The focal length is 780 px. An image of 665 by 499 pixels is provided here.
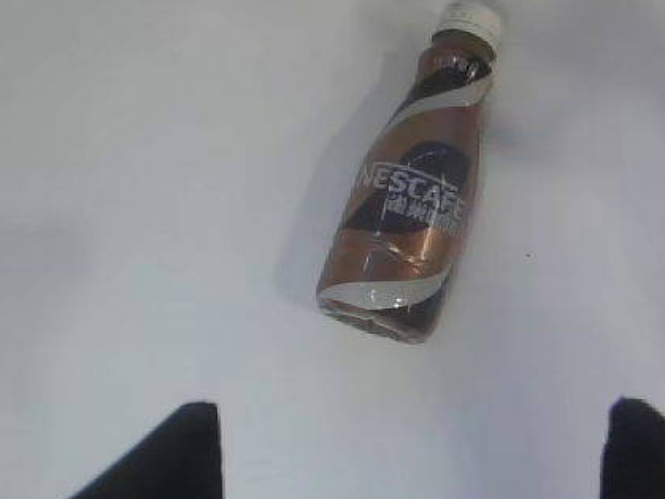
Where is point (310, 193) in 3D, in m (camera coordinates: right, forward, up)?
(-0.011, 0.403, 0.029)

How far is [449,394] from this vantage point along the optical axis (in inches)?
15.27

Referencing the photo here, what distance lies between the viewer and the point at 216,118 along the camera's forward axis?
409mm

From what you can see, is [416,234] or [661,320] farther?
[661,320]

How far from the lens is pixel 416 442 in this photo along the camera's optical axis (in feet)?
1.262

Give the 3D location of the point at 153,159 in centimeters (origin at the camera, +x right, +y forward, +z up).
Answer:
(-9.0, 40.6, 4.5)

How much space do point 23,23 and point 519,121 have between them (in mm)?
261

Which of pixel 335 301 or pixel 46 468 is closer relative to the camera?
pixel 335 301

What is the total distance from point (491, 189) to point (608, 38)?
4.22 inches

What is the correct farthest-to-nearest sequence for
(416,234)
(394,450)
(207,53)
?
(207,53)
(394,450)
(416,234)

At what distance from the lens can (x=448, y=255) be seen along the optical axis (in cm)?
34.9

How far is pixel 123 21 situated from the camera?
41.7cm

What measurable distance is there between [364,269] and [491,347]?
3.71 inches

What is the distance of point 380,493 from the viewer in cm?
38.1

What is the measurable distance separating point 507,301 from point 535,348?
0.092 ft

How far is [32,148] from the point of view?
0.408 metres

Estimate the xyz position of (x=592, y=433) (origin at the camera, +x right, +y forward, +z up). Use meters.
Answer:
(0.131, 0.384, -0.092)

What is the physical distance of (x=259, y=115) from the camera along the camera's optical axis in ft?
1.344

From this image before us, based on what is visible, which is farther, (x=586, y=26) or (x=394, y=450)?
(x=586, y=26)

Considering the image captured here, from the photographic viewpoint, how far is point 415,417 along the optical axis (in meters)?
0.386

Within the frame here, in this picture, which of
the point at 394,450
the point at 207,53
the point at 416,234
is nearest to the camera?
the point at 416,234

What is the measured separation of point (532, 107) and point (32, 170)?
0.845 feet

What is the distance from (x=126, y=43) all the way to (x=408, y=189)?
176 mm
